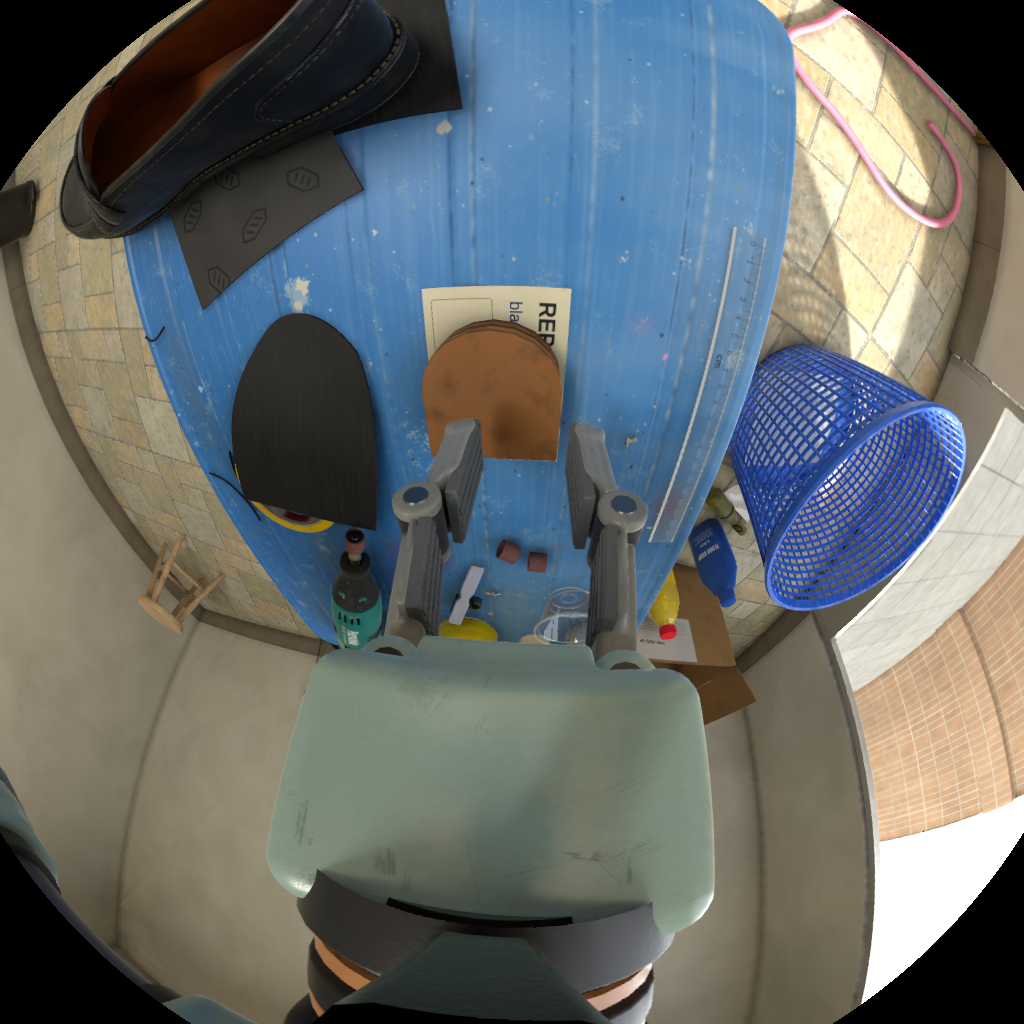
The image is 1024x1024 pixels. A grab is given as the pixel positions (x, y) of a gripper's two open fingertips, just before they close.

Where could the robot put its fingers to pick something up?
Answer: [[430, 590], [497, 598]]

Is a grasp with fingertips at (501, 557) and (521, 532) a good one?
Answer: Yes

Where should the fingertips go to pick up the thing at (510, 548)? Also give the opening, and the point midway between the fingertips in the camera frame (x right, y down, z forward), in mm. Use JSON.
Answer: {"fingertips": [[488, 563], [526, 521]], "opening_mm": 56, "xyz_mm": [-4, 23, 263]}

